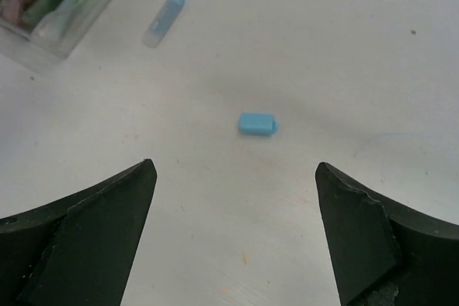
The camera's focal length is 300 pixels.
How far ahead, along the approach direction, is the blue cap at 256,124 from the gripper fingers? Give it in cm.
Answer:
Approximately 15.1 cm
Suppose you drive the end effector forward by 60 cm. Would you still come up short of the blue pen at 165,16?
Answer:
No
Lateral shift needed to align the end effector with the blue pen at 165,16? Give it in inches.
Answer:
Left by 4.4 in
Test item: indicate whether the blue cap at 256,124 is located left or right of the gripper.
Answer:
Right
